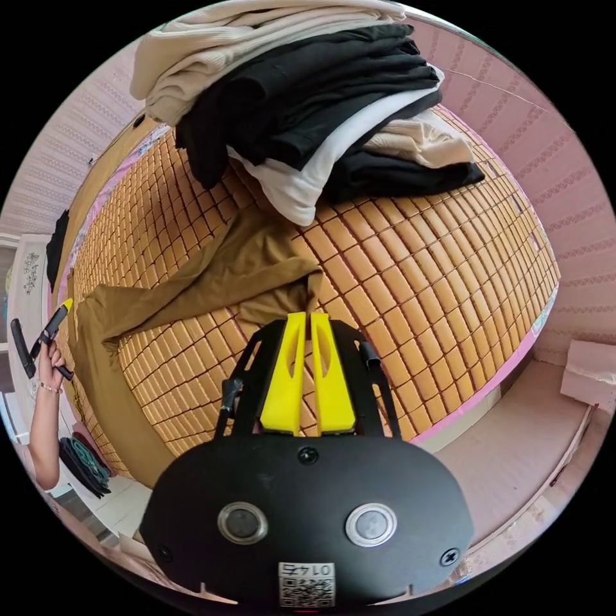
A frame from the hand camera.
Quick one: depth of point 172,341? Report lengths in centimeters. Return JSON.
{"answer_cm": 22.3}
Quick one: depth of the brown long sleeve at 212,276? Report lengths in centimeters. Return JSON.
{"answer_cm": 20.5}
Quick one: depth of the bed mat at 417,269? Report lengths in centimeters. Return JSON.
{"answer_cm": 17.6}
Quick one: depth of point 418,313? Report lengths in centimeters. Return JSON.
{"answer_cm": 17.7}
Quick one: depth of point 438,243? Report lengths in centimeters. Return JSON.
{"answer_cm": 17.3}
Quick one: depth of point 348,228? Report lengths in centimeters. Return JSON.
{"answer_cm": 18.6}
